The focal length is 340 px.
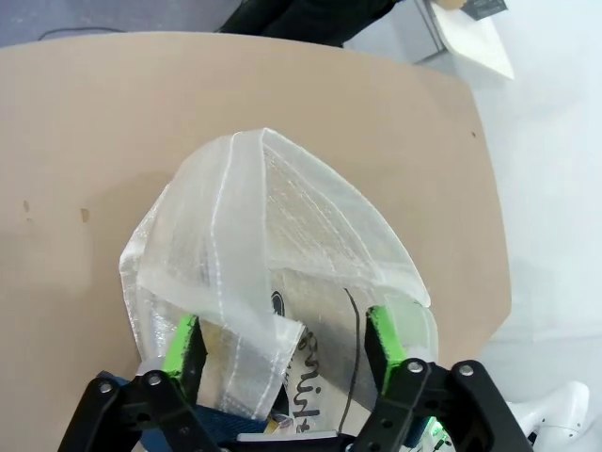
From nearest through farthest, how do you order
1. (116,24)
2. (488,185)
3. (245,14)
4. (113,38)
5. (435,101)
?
(113,38) → (435,101) → (488,185) → (245,14) → (116,24)

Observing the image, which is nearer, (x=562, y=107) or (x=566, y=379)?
(x=562, y=107)

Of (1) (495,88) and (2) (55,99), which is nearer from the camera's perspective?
(2) (55,99)

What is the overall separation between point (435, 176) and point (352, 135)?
20.7cm

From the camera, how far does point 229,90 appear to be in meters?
0.357

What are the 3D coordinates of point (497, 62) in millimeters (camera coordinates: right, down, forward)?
(682, -650, 973)

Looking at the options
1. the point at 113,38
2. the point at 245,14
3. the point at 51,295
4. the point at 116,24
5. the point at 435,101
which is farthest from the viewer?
the point at 116,24

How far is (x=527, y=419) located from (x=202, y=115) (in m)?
0.844

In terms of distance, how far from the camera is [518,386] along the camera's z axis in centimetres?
132.8

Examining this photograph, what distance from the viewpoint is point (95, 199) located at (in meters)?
0.270

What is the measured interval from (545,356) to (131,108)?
5.460ft

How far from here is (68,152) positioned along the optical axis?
0.834ft

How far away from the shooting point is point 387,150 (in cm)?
50.7

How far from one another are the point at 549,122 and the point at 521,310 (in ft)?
2.637

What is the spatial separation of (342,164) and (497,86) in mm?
1167

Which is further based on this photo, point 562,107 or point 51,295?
point 562,107

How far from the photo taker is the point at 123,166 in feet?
0.940

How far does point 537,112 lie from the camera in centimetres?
105.2

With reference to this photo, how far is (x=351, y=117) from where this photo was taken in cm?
46.6

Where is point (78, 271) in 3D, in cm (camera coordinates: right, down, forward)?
(-20.5, 2.6, 25.6)

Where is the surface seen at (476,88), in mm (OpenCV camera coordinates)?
(728, -665, 1241)

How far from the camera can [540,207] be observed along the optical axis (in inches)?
44.74

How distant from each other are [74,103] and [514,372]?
1.799 metres
